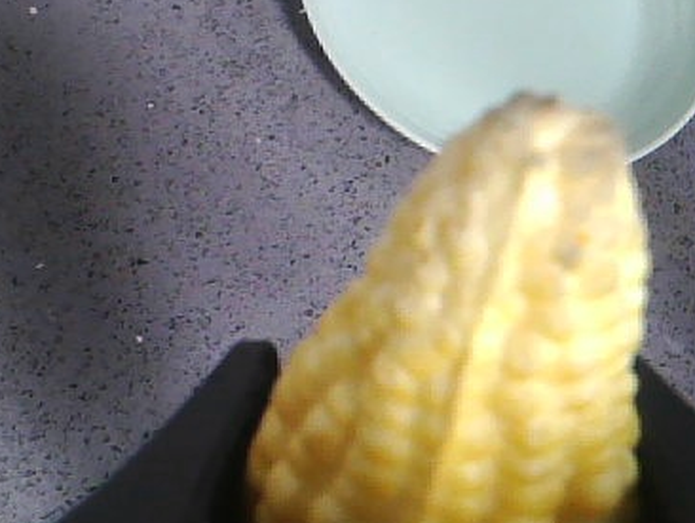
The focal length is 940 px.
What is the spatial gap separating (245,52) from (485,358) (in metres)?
0.329

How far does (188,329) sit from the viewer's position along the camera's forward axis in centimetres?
36.5

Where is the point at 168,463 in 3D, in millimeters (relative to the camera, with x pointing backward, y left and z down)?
(-90, 16, 18)

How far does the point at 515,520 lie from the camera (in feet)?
0.273

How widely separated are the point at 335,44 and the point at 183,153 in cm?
7.5

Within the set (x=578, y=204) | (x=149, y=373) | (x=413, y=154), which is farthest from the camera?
(x=413, y=154)

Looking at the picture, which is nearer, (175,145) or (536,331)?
(536,331)

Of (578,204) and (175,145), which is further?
(175,145)

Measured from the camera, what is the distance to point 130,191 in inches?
14.70

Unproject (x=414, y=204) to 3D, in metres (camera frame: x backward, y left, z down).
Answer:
(-0.091, -0.006, -0.006)

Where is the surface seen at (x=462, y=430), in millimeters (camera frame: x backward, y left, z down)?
(-84, -10, 15)

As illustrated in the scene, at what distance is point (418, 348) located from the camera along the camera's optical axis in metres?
0.085

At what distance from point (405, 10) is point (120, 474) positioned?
33.9cm

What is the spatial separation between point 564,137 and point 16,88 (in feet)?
1.089

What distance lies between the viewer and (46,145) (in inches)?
14.68

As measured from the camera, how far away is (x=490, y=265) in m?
0.083

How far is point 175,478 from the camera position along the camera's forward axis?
0.287 feet

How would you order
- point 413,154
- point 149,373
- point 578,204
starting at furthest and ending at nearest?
point 413,154, point 149,373, point 578,204

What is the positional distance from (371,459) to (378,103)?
11.54 inches

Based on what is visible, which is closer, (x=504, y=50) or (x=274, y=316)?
(x=274, y=316)

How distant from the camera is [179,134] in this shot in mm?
382

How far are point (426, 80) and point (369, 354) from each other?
319 millimetres

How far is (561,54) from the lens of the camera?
411 millimetres
